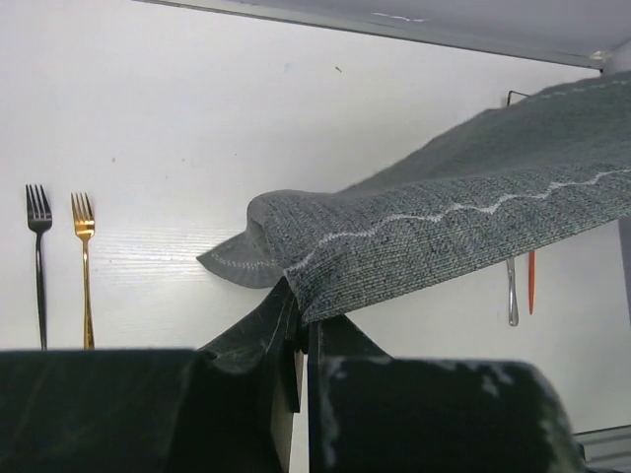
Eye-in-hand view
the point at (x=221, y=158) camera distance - 57 centimetres
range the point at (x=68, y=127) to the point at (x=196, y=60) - 20 centimetres
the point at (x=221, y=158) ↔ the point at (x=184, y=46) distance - 18 centimetres
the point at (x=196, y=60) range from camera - 58 centimetres
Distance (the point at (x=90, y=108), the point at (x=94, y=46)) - 9 centimetres
